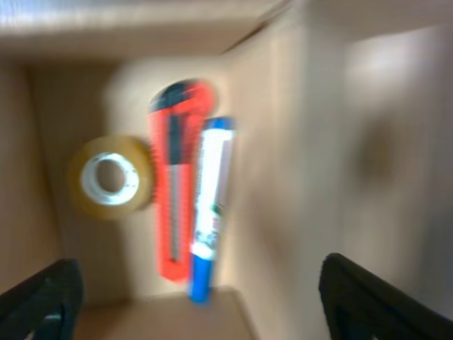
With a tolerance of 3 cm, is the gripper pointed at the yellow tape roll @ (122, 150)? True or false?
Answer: false
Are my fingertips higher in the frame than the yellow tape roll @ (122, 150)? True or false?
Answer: False.
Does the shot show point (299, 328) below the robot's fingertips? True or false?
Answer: True.
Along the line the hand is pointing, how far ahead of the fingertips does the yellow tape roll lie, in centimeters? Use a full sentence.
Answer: The remaining forward travel before the fingers are even with the yellow tape roll is 13.6 cm.
